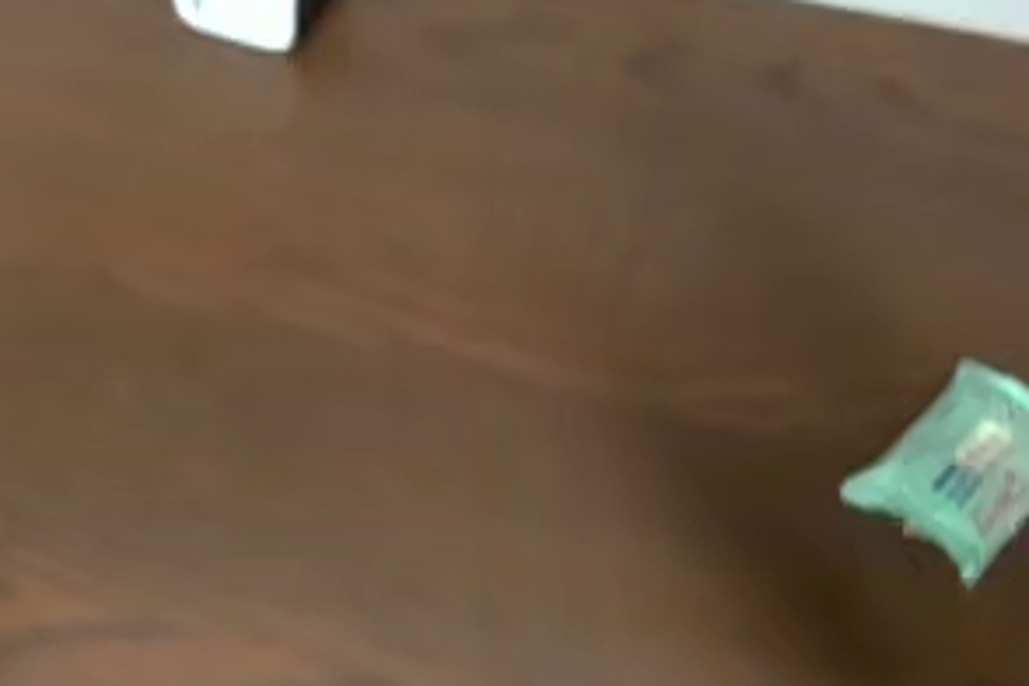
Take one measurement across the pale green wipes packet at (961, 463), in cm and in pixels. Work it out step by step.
True size ≈ 6.9 cm
Edge pixels: (918, 422), (1022, 520)
Apparent size = √((1022 − 918)² + (520 − 422)²) = 143 px
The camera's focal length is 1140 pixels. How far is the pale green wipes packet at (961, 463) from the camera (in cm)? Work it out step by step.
Depth = focal length × true size ÷ apparent size = 1140 × 6.9 ÷ 143 = 55.0 cm
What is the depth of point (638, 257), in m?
0.69
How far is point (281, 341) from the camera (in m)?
0.65
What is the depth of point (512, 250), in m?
0.68
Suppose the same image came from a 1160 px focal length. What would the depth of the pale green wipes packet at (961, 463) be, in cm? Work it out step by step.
Depth = focal length × true size ÷ apparent size = 1160 × 6.9 ÷ 143 = 56.0 cm
